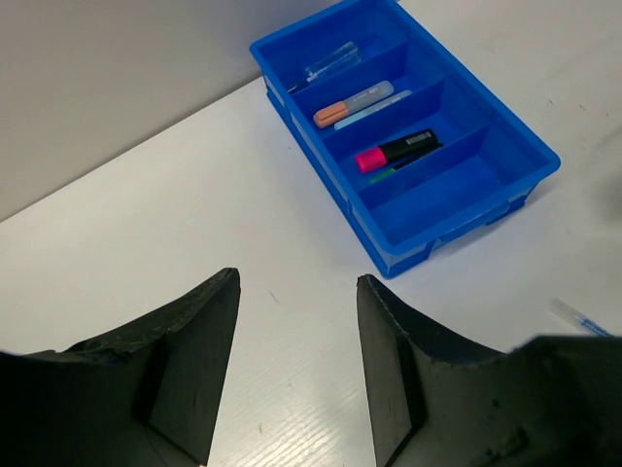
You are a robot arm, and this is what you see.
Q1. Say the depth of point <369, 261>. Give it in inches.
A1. The camera is 17.1 inches from point <369, 261>.

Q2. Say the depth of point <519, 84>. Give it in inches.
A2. The camera is 20.3 inches from point <519, 84>.

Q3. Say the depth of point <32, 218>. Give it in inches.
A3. The camera is 20.6 inches from point <32, 218>.

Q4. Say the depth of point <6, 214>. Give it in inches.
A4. The camera is 20.8 inches from point <6, 214>.

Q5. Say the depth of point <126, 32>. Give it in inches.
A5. The camera is 17.3 inches from point <126, 32>.

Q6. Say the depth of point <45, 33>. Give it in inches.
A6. The camera is 15.6 inches from point <45, 33>.

